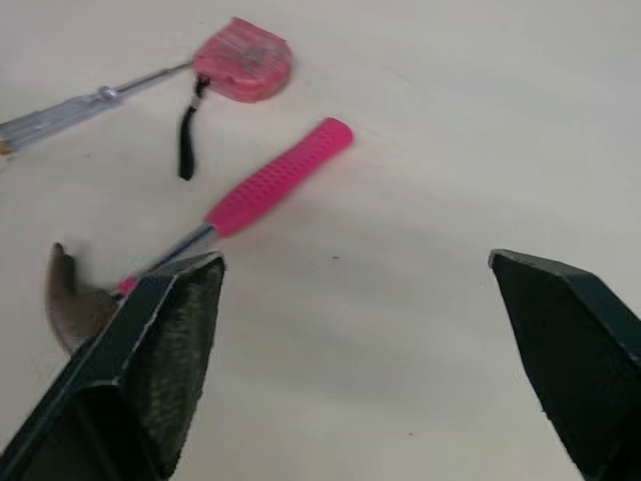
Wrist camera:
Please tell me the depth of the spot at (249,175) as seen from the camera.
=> Estimated at 8.6 in.
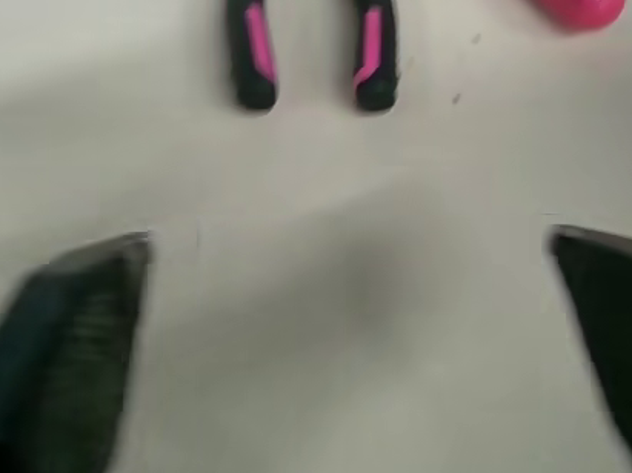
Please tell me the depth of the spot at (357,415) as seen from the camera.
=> Estimated at 4.9 in.
